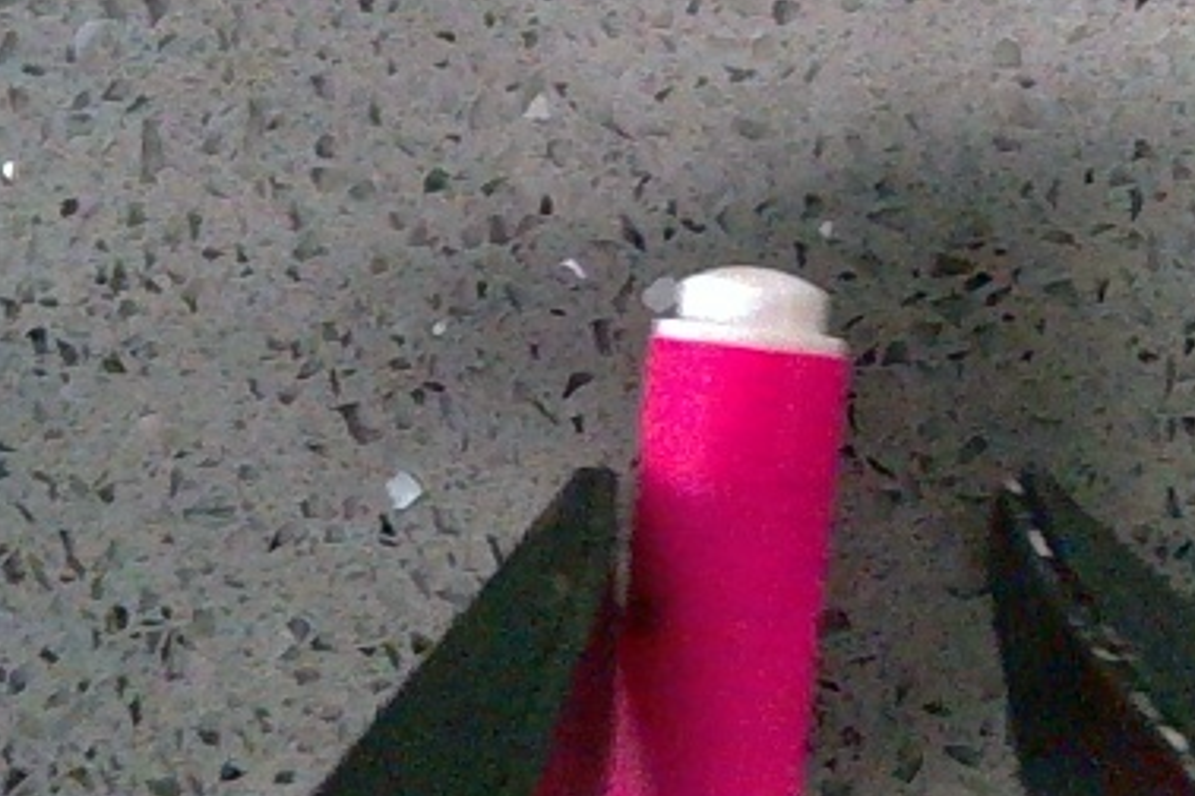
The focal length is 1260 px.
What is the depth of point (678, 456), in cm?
8.9
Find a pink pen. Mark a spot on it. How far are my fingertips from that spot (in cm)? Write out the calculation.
Where the fingertips would meet: pixel (775, 512), depth ~ 10.0 cm
Pink pen: pixel (744, 402), depth ~ 8.8 cm
Forward = object depth - fingertip depth = 8.8 - 10.0 = -1.2 cm
Right of the fingertips ~ -0.3 cm
Down from the fingertips ~ -1.0 cm
Distance = sqrt(forward**2 + right**2 + down**2) = sqrt((-1.2)**2 + (-0.3)**2 + (-1.0)**2) = 1.6 cm
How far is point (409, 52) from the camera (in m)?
0.11
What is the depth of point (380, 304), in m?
0.11
